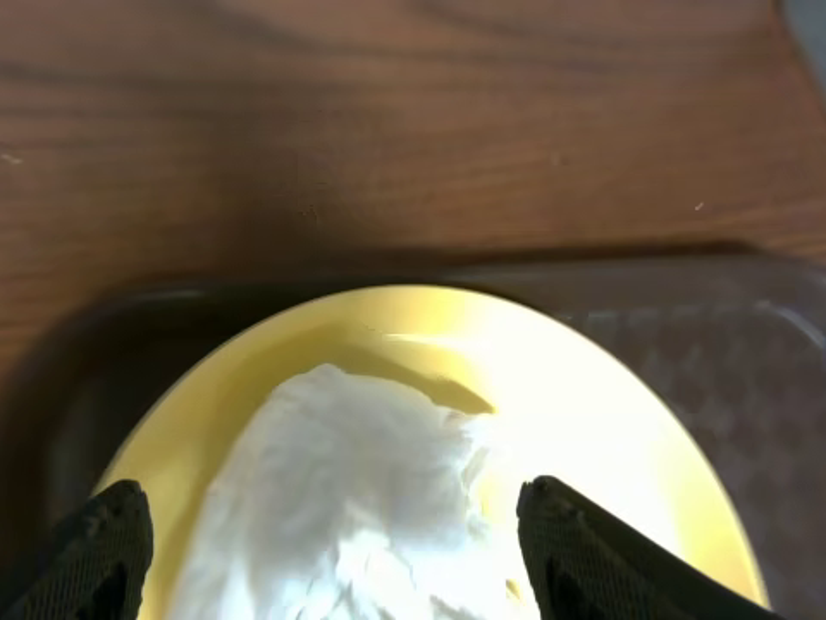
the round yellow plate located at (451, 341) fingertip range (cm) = 9
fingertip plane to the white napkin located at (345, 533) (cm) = 2
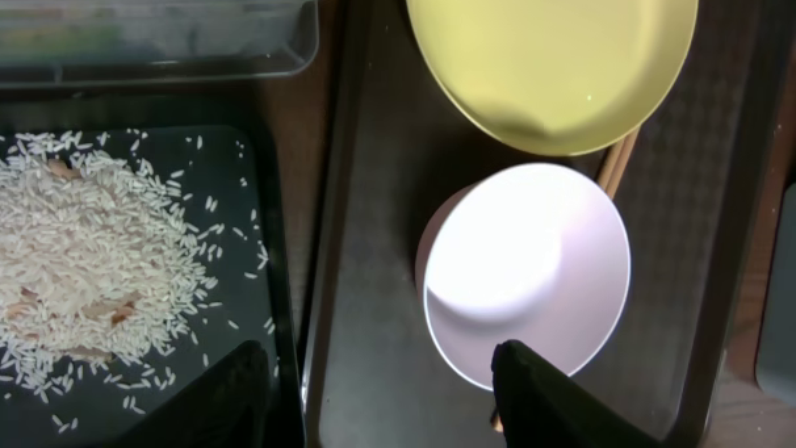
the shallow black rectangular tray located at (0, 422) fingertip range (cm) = 22
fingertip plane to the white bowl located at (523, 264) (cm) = 16
